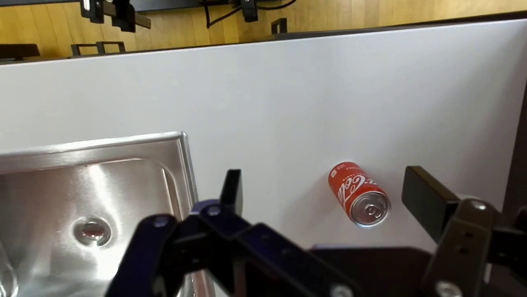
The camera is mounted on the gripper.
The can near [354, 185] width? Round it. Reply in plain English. Just about 0.06 m.
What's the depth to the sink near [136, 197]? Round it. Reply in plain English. It's about 0.47 m away.
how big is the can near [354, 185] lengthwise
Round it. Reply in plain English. It's about 0.11 m long.
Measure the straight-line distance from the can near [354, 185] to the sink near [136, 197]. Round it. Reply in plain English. That's roughly 0.33 m.
